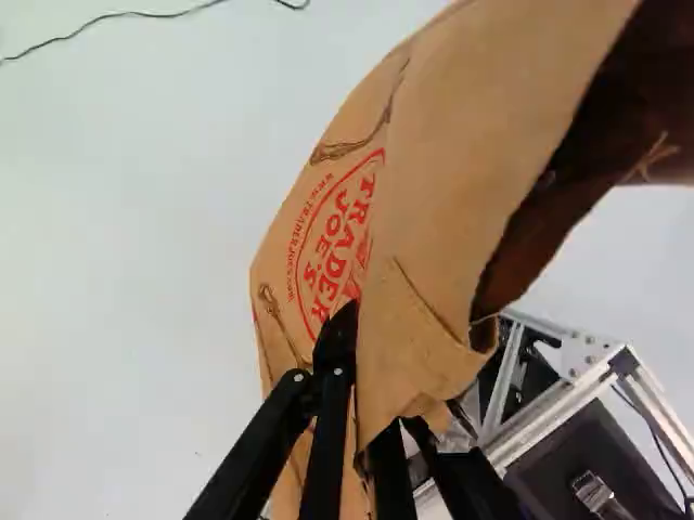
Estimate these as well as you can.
**Question:** I need to know which of the spot at pixel 304,258 and the spot at pixel 95,350 is farther from the camera.
**Answer:** the spot at pixel 95,350

**Question:** Distance of the spot at pixel 185,244 from the lens?
**Answer:** 0.861 m

**Question:** what depth is the spot at pixel 326,99 at
**Answer:** 0.832 m

**Question:** need distance the spot at pixel 185,244 to the spot at pixel 95,350
**Answer:** 0.498 m

**Question:** The spot at pixel 77,283 closer than 2 m to the lens?
**Answer:** yes

